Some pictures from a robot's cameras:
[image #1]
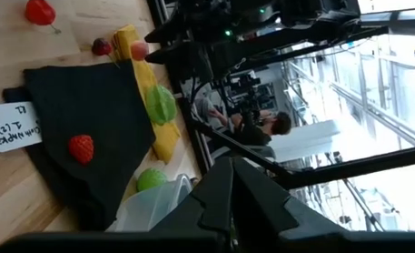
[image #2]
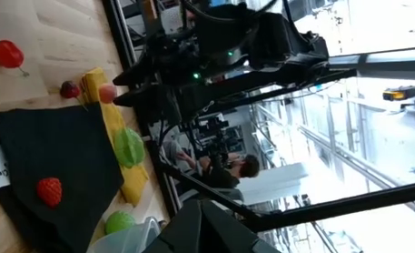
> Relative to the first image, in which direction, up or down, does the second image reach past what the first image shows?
up
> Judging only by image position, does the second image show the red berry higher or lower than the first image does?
lower
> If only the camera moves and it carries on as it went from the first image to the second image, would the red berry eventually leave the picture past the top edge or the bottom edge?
the bottom edge
